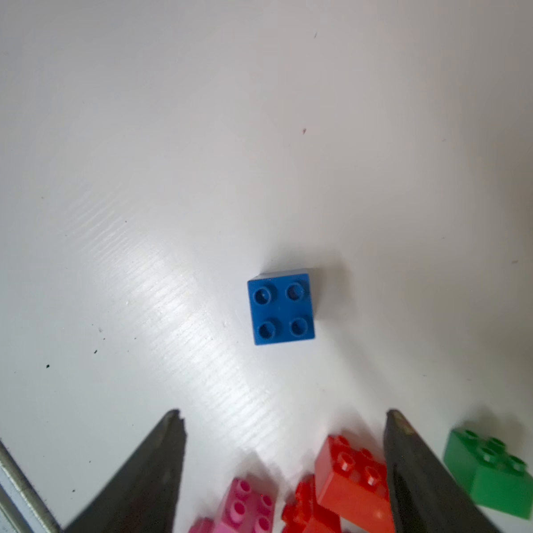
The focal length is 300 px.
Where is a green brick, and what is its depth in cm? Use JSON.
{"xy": [490, 471], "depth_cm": 15.6}
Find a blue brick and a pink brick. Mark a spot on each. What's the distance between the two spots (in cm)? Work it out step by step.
Blue brick: pixel (281, 307), depth ≈ 15.2 cm
Pink brick: pixel (243, 507), depth ≈ 17.2 cm
Gap across the image ≈ 11.3 cm
Depth gap = 17.2 − 15.2 = 2.0 cm
Distance = √(gap across the image² + depth gap²) = √(11.3² + 2.0²) = 11.5 cm
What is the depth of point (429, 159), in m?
0.182
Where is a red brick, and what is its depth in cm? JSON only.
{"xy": [352, 480], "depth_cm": 16.3}
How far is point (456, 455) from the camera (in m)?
0.174
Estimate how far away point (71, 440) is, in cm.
19.6
